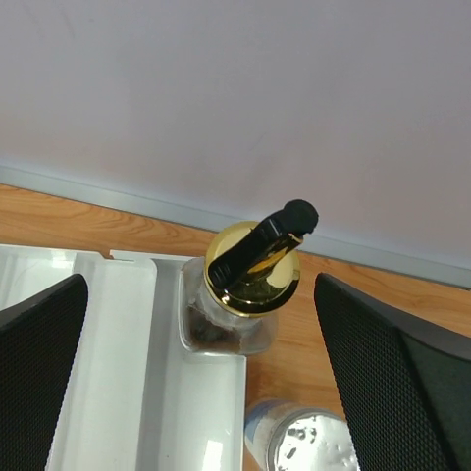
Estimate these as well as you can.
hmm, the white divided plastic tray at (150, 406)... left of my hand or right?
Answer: left
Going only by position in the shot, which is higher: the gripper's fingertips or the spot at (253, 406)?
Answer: the gripper's fingertips
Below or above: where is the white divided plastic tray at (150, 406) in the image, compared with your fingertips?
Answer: below
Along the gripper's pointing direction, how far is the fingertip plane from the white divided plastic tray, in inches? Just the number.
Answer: 1.0
